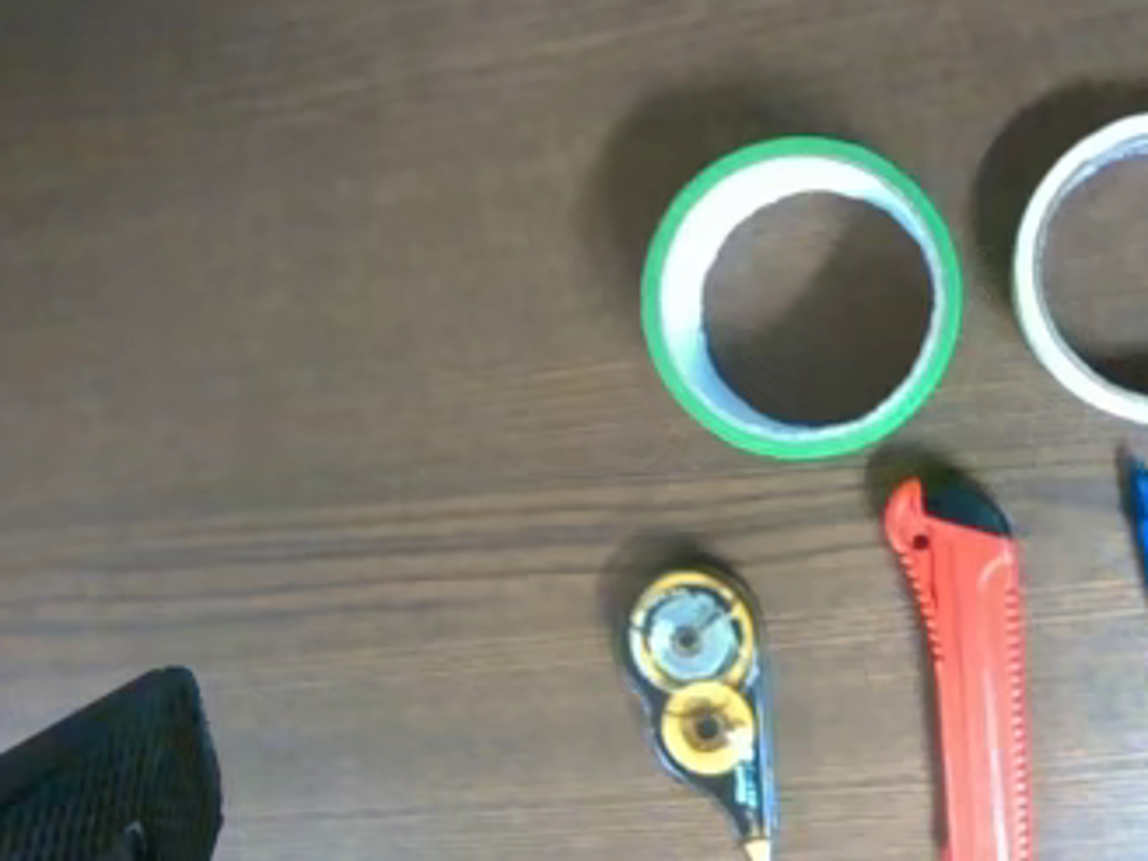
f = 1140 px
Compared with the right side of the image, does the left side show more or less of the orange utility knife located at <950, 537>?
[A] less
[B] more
A

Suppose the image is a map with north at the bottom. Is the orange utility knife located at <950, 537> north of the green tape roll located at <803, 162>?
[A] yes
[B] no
A

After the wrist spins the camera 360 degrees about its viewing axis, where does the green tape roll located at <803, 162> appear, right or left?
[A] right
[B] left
A

